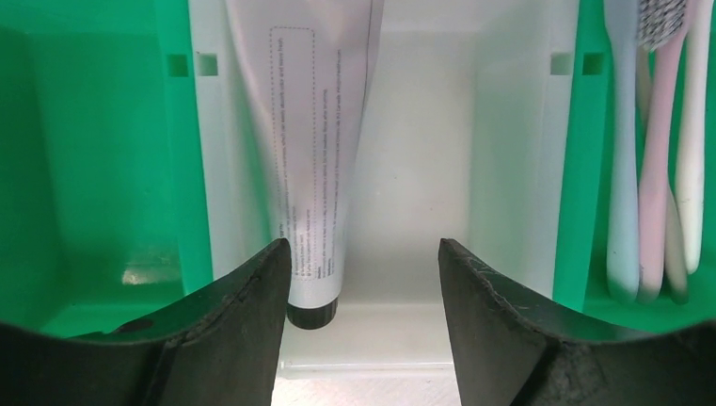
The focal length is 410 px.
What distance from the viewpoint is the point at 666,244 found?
18.3 centimetres

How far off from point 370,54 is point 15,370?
12.0cm

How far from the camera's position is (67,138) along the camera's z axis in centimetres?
20.8

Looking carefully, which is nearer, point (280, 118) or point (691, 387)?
point (691, 387)

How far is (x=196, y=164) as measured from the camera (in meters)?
0.134

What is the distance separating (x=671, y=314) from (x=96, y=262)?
12.07 inches

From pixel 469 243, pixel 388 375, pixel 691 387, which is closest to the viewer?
pixel 691 387

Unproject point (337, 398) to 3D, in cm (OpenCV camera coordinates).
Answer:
(-1.2, 11.6, 24.0)

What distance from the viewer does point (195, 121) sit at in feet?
0.429

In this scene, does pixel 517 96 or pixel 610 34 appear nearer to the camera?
pixel 610 34

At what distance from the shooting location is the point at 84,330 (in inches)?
8.55

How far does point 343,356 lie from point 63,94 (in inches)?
7.44

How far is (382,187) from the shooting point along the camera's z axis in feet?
0.688

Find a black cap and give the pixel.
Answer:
(312,316)

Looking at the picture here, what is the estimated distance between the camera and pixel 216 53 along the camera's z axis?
4.91 inches

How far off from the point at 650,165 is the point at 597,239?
5.6 cm

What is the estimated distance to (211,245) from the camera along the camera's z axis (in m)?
0.139

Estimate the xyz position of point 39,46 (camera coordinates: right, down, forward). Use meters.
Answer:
(-0.153, -0.075, 0.197)
